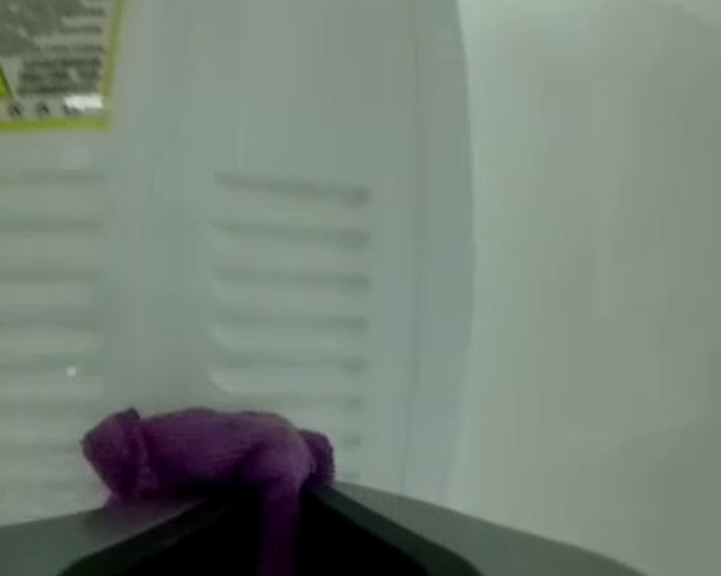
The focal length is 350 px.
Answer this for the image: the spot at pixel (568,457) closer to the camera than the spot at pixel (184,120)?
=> no
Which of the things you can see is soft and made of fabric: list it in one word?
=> Cloth
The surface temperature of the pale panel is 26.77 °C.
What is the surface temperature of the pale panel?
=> 26.77 °C
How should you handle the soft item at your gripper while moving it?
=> Keep a firm grip on it.
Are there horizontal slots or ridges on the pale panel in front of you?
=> Yes, the pale panel has rows of horizontal slots or ridges.
